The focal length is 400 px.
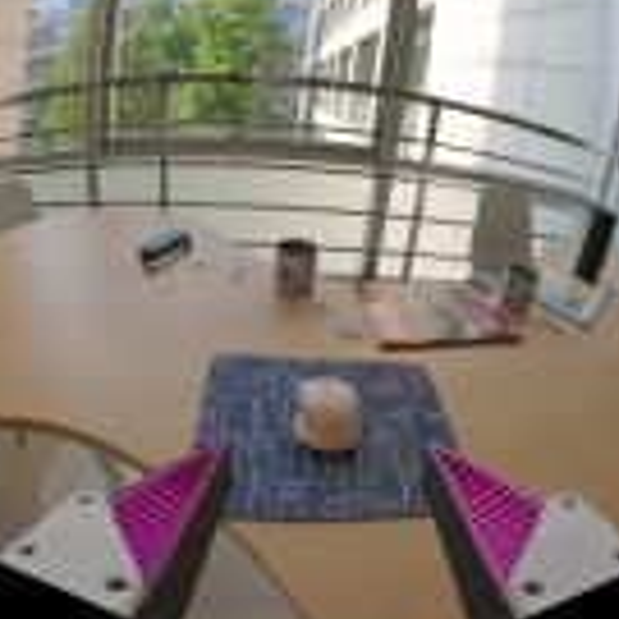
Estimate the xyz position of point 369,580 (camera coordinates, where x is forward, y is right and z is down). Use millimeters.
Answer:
(295, 50, 242)

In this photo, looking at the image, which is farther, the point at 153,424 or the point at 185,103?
the point at 185,103

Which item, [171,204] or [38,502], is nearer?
[38,502]

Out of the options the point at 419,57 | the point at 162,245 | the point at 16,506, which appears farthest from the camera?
the point at 419,57

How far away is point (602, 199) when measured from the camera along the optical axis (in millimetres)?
2034

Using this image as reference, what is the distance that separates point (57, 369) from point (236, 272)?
39.1 centimetres

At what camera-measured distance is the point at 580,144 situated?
1.798 m

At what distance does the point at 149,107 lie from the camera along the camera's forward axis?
67.59 inches

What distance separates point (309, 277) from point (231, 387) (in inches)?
10.72

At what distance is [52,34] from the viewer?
55.02 inches

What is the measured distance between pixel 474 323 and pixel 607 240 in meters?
0.596

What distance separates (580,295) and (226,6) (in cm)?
189.6

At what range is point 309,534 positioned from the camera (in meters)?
0.336

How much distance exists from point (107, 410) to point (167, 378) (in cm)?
9.4

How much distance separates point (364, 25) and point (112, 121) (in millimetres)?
1375

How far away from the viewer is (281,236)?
6.976ft

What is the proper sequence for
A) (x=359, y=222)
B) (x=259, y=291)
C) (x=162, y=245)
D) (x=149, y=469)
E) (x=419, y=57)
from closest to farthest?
(x=149, y=469) → (x=259, y=291) → (x=162, y=245) → (x=419, y=57) → (x=359, y=222)

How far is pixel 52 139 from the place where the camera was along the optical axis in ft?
5.652

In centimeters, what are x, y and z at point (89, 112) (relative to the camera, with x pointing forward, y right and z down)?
(164.9, -114.7, -100.2)

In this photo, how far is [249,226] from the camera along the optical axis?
207.9 centimetres

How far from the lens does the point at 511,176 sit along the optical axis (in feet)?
6.675

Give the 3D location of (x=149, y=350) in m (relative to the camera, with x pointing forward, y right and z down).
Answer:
(0.540, -0.229, 0.059)
